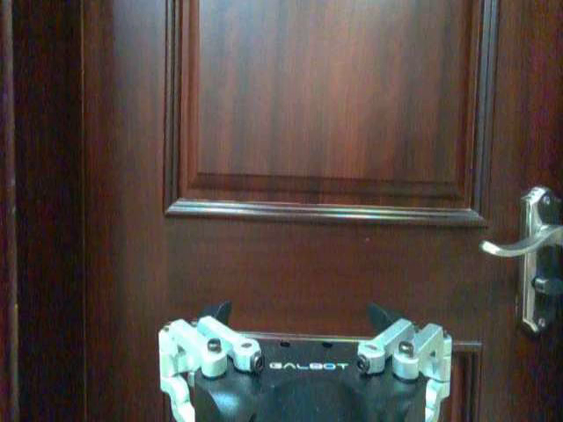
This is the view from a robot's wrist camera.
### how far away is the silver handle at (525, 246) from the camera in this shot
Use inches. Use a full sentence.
The distance from the camera to the silver handle at (525, 246) comes out to 14.0 inches.

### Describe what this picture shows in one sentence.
A robot gripper with white jointed fingers and a black body is in front of a closed dark reddish-brown wooden door with a silver handle on the right.

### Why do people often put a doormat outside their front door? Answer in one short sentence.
So that people can wipe dirt off their shoes before coming in.

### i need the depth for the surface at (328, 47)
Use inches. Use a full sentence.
The distance from the camera to the surface at (328, 47) comes out to 15.9 inches.

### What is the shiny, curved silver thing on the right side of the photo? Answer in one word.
Handle

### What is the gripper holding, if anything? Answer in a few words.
Nothing, it is empty.

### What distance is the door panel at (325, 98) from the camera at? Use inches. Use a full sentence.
The estimated depth of the door panel at (325, 98) from the camera is 16.0 inches.

